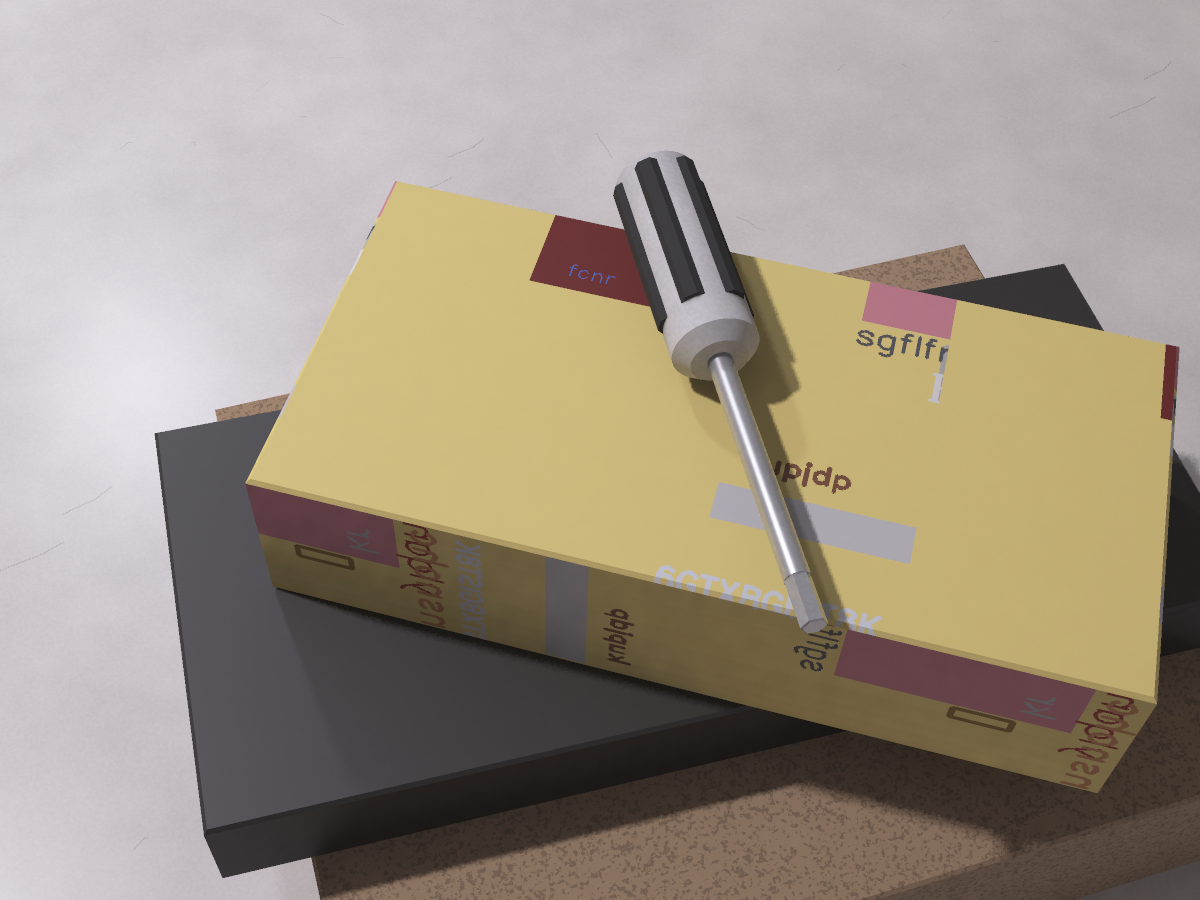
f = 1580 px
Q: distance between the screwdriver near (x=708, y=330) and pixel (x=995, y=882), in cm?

13.5

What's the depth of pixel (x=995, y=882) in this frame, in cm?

33.6

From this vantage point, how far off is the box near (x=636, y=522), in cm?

29.7

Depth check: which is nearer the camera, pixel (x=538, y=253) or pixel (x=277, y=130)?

pixel (x=538, y=253)

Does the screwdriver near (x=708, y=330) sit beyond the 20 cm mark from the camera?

Yes.

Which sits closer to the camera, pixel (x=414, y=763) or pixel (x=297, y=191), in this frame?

pixel (x=414, y=763)

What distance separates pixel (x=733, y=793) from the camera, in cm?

33.2

